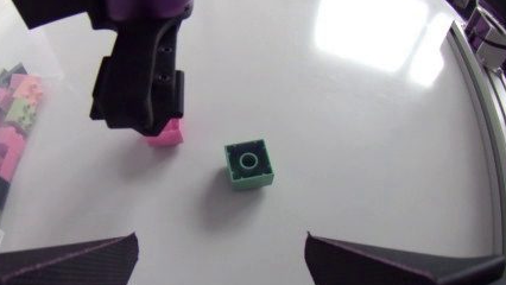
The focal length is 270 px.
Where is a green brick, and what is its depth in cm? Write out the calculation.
Location: (248, 163)
Edges: (227, 168), (270, 161)
Size in pixels = √((270 − 227)² + (168 − 161)²) = 44 px
Actual size ≈ 3.3 cm
Depth = focal length × actual size / size in pixels = 270 × 3.3 / 44 = 20.2 cm
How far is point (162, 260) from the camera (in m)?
0.192
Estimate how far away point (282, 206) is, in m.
0.204
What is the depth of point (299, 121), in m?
0.236
